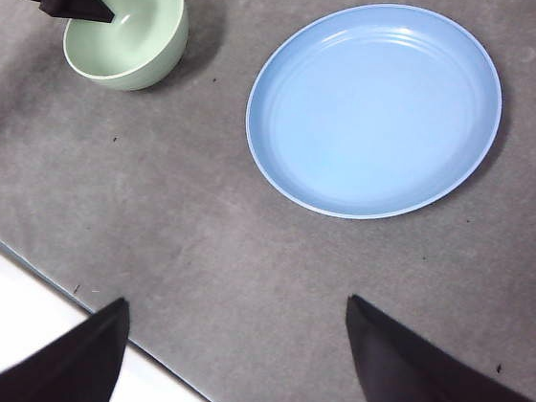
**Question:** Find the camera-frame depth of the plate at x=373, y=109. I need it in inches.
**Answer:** 14.7 inches.

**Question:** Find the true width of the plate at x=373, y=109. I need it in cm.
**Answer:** 19.9 centimetres.

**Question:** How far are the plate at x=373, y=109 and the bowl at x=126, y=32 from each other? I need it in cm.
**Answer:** 30.5 centimetres.

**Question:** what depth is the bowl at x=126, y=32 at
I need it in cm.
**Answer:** 50.7 centimetres.

